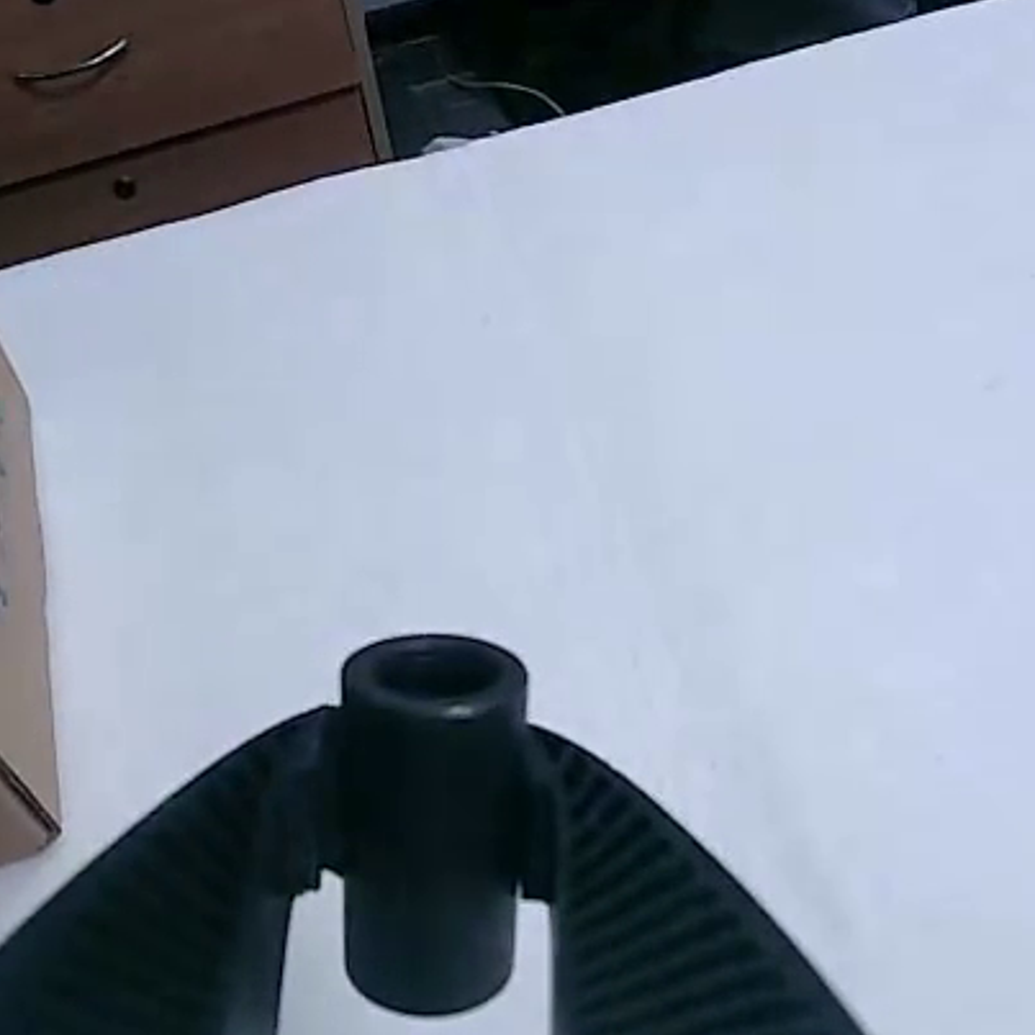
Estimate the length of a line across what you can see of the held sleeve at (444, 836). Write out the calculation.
Real size ≈ 4.1 cm
Opposite edges: (437, 1016), (453, 636)
Size in the image = √((453 − 437)² + (1016 − 636)²) = 380 px
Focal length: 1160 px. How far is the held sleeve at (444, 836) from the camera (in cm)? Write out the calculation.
Distance from the camera = focal length × real size / size in the image = 1160 × 4.1 / 380 = 12.5 cm
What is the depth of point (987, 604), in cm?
22.2
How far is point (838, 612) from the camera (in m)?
0.227
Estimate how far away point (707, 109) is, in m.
0.344
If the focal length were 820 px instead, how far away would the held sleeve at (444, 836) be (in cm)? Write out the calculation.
Distance from the camera = focal length × real size / size in the image = 820 × 4.1 / 380 = 8.8 cm
